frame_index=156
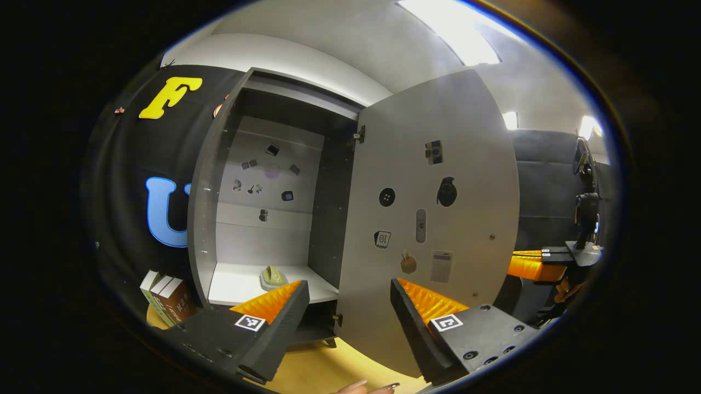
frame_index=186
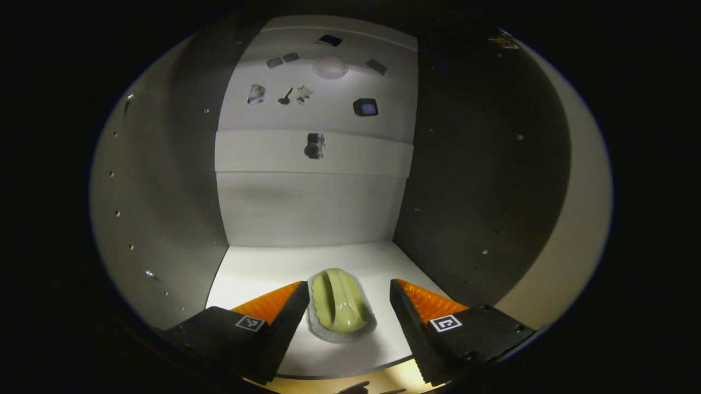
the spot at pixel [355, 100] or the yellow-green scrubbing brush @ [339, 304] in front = yellow-green scrubbing brush @ [339, 304]
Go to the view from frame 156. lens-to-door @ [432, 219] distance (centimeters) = 26
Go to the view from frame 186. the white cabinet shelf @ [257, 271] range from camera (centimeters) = 23
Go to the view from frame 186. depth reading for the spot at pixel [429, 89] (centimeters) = 24
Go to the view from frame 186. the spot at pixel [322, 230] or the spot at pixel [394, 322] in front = spot at pixel [394, 322]
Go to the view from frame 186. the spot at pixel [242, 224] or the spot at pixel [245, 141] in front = spot at pixel [245, 141]
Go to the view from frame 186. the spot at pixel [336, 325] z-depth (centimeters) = 14
